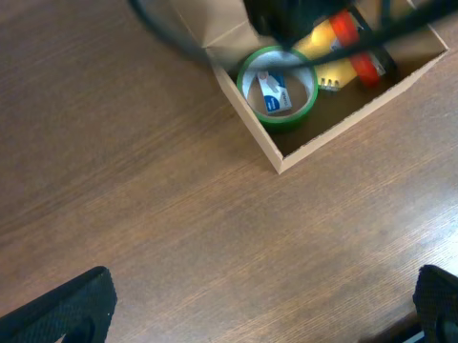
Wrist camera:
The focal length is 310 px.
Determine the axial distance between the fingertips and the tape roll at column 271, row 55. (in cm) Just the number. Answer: 30.3
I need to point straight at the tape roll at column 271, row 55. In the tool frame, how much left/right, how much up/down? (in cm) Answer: 0.3 right; 3.6 up
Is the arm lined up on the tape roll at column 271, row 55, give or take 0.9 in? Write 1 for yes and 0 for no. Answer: 0
